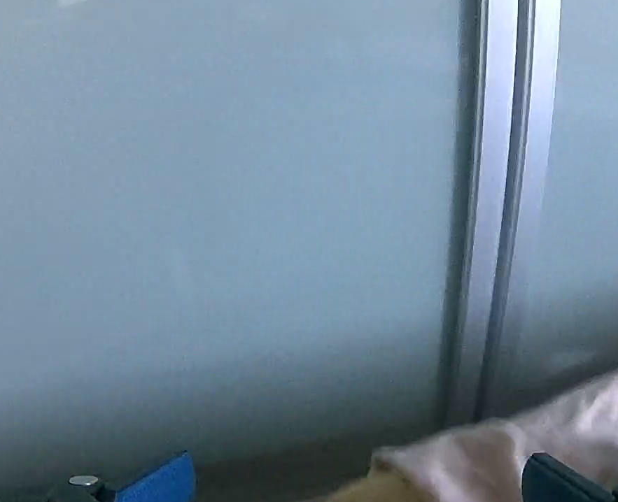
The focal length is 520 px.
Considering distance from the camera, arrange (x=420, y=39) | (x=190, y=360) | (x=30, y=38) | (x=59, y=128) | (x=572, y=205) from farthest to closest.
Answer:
(x=572, y=205) → (x=190, y=360) → (x=420, y=39) → (x=59, y=128) → (x=30, y=38)

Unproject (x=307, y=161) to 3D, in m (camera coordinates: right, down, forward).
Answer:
(-0.002, -0.079, 0.456)

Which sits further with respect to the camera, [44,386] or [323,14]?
[44,386]

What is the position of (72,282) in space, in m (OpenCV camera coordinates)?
(-0.214, 0.022, 0.438)

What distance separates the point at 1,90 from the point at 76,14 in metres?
0.084

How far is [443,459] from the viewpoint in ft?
0.620

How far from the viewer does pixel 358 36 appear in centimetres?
41.8

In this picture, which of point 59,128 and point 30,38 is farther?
point 59,128

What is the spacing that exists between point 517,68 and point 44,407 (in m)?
0.582

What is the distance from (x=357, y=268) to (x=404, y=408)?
202 mm

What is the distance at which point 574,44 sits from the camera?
0.471 meters

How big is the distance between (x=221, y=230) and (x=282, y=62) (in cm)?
15.4

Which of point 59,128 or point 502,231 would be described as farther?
point 502,231

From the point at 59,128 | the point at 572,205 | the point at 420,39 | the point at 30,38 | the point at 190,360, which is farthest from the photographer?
the point at 572,205

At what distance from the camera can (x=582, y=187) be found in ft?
1.814

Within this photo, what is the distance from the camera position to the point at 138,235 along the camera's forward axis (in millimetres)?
440

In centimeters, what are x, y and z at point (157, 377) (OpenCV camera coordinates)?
(-15.4, 12.2, 49.7)

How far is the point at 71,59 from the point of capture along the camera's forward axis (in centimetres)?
36.4

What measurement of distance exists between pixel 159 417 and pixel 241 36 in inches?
14.98

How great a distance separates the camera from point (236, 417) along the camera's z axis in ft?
1.775

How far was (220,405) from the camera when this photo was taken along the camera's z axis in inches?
20.89

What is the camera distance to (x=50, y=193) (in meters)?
0.403

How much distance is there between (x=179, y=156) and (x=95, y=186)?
75 mm
